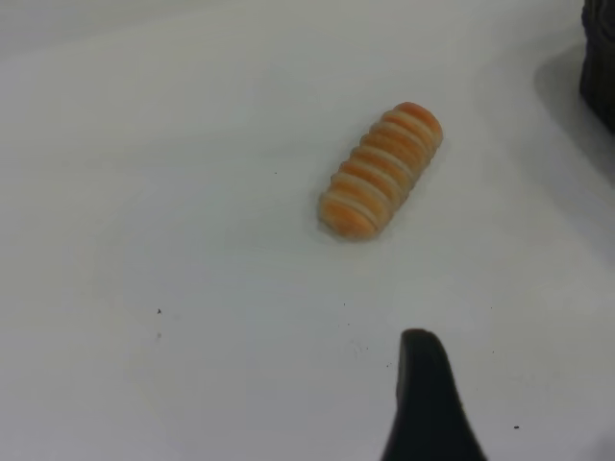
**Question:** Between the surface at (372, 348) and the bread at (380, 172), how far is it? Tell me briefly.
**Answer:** Best guess: 14.9 cm.

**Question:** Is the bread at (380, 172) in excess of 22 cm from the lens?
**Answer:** yes

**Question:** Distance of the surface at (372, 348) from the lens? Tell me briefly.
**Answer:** 48.5 cm or so.

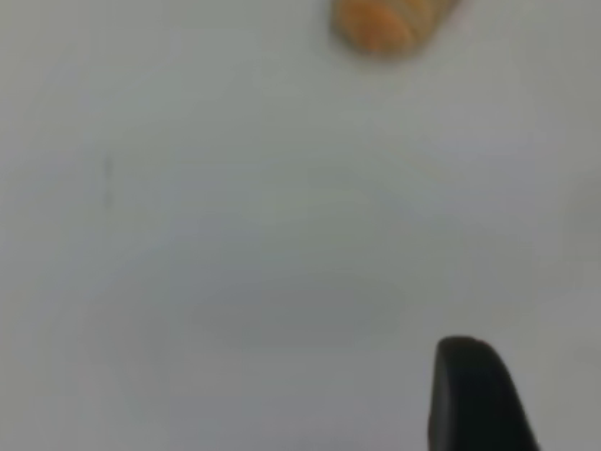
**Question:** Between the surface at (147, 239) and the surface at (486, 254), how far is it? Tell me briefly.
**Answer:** Best guess: 18.7 cm.

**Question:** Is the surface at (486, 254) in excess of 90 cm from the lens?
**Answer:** no

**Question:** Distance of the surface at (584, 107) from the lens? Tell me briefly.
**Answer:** 52.7 cm or so.

